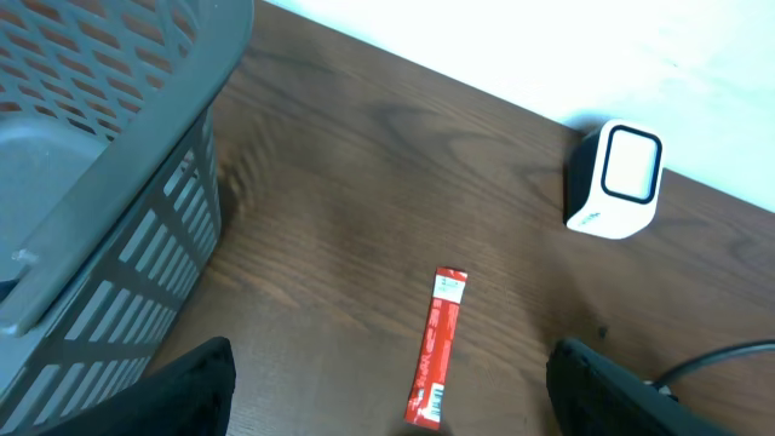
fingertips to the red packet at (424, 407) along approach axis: 19 cm
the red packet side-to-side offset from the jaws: Right by 3 cm
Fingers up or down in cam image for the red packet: Down
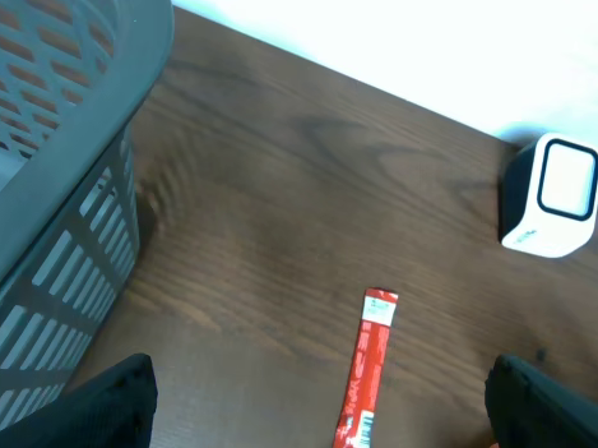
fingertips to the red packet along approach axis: 19 cm
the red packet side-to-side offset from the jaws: Right by 3 cm
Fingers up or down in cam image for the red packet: Down
